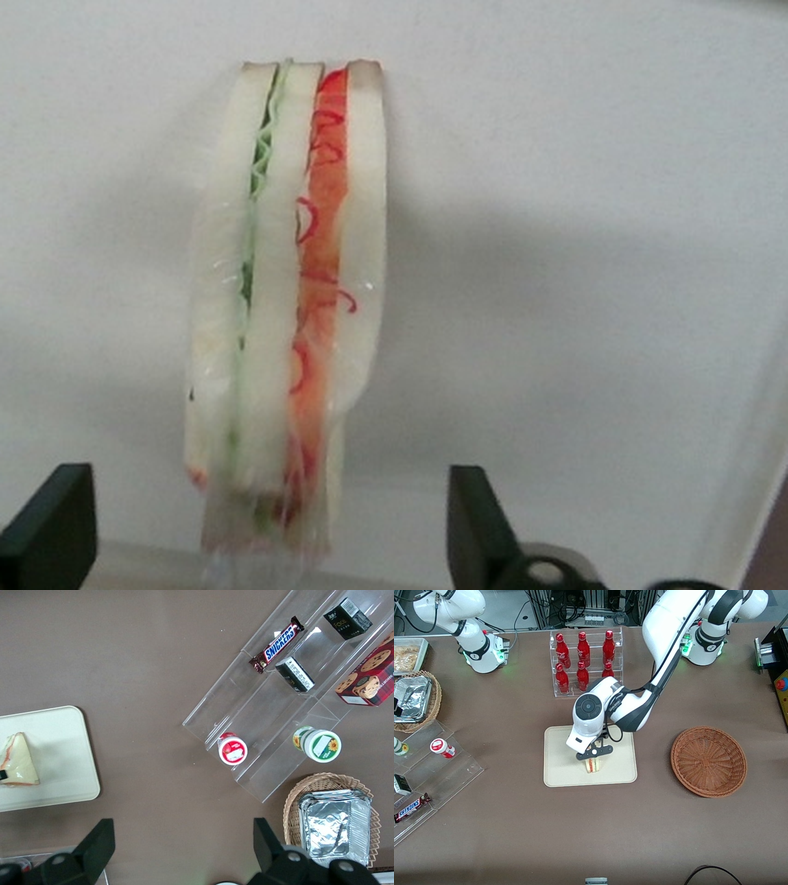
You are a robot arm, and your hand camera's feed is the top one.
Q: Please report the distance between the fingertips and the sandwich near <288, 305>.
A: 1.7 inches
